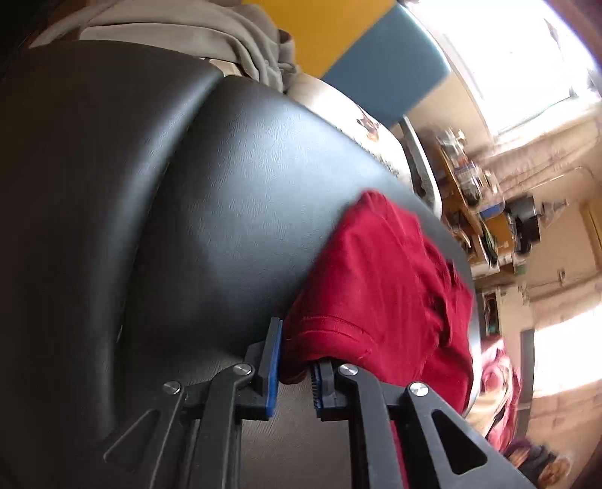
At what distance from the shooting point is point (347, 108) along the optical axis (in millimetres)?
537

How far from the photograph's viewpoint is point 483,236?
1.35 meters

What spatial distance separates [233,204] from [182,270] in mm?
63

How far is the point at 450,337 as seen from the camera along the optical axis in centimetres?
22.8

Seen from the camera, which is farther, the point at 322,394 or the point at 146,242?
the point at 146,242

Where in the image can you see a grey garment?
(211, 34)

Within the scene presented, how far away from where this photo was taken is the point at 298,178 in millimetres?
210

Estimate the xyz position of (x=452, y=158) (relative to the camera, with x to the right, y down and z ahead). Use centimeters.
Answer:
(92.2, -59.7, 102.5)

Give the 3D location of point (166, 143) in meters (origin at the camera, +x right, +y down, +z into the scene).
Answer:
(-0.097, -0.087, 0.137)

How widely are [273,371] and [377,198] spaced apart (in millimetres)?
238

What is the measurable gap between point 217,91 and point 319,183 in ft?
0.50

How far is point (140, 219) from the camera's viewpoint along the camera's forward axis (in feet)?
0.38

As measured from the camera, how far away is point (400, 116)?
29.09 inches

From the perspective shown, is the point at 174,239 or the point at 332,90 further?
the point at 332,90

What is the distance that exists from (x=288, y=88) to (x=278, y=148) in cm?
49.7

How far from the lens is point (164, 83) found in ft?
0.48

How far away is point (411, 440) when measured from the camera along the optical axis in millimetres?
47

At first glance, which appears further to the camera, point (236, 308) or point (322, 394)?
point (236, 308)
